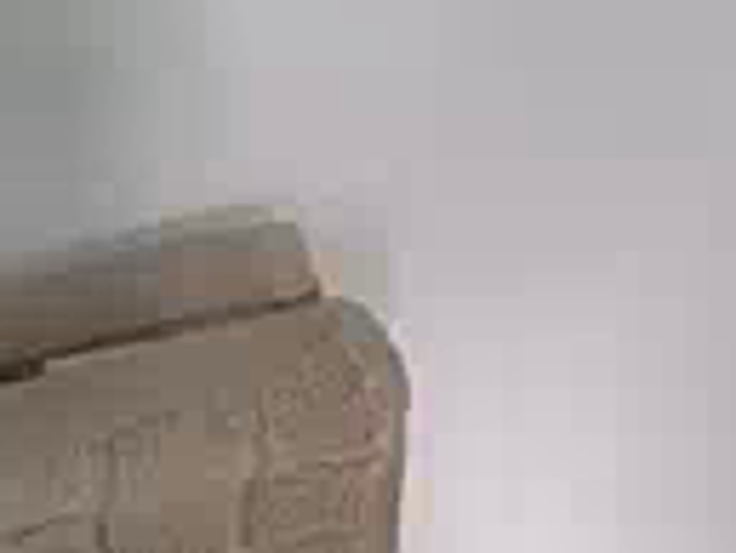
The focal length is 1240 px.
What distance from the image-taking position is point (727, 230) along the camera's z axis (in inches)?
14.64

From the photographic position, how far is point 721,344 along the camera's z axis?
380mm

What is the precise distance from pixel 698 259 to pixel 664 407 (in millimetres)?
47

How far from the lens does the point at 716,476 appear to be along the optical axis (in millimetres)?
392

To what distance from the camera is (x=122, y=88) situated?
0.906ft

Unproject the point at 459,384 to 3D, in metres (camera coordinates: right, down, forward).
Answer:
(0.025, 0.029, 0.332)

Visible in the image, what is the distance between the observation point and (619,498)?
37.1cm

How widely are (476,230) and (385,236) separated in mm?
27

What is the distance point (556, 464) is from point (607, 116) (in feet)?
0.331

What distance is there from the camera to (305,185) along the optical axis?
0.299 m

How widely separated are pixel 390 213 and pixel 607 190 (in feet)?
0.228

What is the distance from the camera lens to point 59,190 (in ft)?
0.904

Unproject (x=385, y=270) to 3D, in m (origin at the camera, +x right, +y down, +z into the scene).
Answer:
(0.006, -0.001, 0.315)

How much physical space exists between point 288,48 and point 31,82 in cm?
5.5

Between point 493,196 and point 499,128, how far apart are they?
0.018 m

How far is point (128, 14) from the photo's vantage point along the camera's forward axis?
274 mm

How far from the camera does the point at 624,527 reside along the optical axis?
1.228 feet

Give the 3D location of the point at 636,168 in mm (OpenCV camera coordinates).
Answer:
(77, -31, 348)
